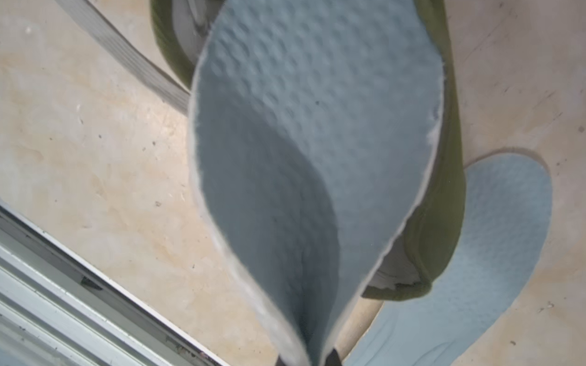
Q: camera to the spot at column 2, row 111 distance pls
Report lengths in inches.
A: 8.2
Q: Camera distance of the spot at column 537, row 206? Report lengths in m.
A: 0.186
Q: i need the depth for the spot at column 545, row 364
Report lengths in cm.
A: 22.8
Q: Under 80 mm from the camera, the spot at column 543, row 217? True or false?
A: false
